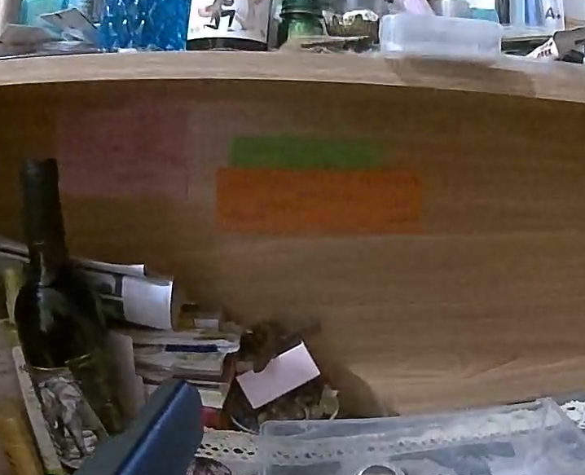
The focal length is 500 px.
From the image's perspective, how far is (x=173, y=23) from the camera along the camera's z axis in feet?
0.921

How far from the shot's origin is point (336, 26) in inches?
11.33

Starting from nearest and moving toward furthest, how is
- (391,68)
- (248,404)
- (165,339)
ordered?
(391,68) → (165,339) → (248,404)

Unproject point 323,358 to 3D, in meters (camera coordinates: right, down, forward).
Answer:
(0.031, 0.127, 0.518)

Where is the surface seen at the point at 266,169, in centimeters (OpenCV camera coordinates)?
(-2.5, -6.5, 47.5)

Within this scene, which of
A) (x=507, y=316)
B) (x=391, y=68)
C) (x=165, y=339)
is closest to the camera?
(x=391, y=68)

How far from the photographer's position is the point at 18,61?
0.246 m

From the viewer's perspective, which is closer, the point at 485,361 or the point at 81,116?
the point at 81,116

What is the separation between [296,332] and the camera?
47.0cm

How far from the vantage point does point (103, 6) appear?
10.93 inches

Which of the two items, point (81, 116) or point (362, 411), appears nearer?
point (81, 116)

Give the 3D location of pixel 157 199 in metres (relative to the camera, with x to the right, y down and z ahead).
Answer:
(-0.134, -0.037, 0.480)

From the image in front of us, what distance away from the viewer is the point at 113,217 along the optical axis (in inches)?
19.03

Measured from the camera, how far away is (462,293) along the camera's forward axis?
505 mm

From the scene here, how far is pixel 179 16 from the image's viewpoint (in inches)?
11.07

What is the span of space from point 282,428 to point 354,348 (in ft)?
0.506

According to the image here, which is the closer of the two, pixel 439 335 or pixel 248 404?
pixel 248 404

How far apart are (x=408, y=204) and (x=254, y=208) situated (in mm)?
151

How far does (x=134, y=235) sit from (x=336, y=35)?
30.0cm

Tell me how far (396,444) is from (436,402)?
0.108 m

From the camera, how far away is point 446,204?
48.2 centimetres

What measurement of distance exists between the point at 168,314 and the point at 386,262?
227mm

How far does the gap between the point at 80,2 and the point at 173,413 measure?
15.57 inches
